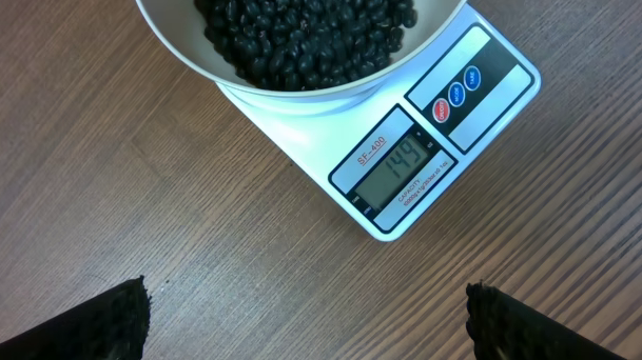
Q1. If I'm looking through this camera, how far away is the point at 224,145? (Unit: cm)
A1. 25.5 centimetres

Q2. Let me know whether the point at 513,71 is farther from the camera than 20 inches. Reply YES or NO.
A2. NO

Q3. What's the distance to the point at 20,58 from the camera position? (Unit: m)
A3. 0.274 metres

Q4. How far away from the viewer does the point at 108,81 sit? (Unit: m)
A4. 0.265 metres

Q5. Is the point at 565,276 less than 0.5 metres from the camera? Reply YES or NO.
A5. YES

